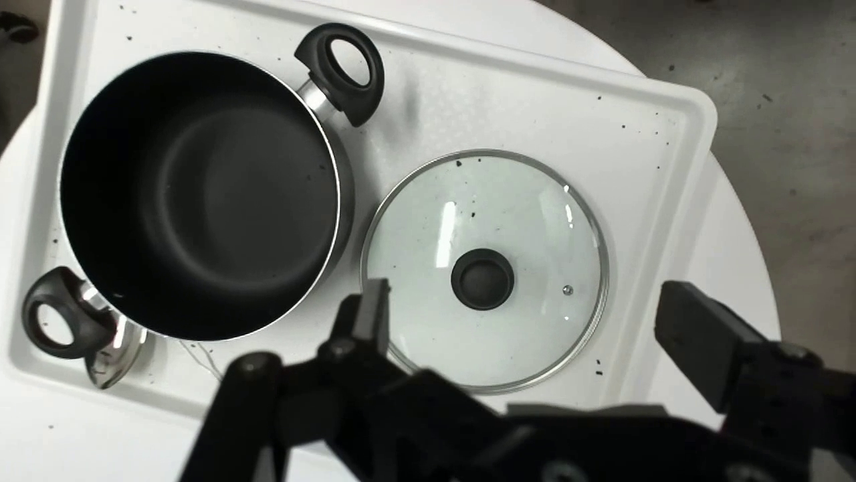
Looking through the camera, the dark round knob is about 44.1 cm away.
The estimated width of the dark round knob is 5.7 cm.
